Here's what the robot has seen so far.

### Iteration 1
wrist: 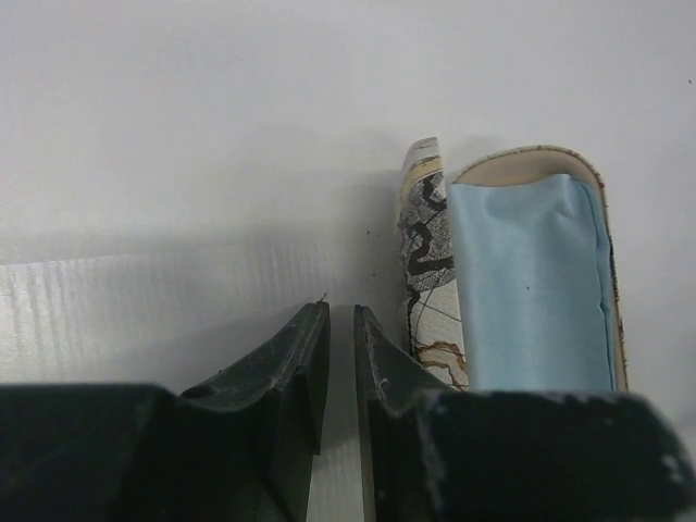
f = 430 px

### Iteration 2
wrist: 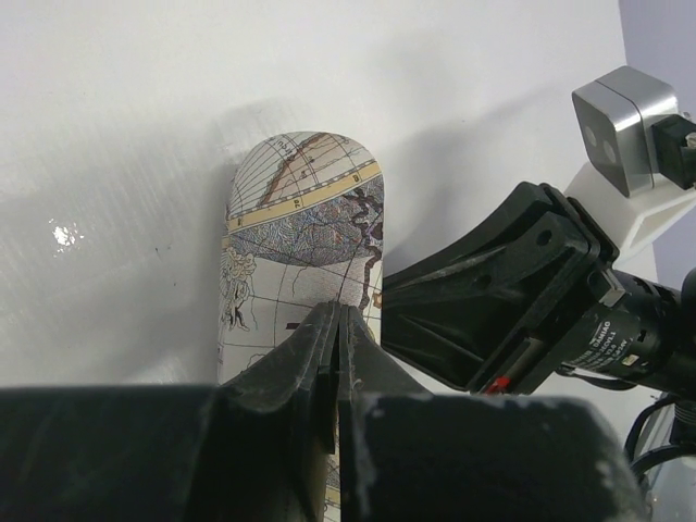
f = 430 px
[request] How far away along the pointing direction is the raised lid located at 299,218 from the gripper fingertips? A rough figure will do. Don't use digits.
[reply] Three centimetres
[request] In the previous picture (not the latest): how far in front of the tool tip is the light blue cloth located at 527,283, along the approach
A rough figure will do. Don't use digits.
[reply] Two centimetres
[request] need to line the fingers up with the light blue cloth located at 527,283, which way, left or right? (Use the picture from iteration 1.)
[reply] Right
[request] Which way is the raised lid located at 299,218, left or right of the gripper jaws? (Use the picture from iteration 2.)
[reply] Left
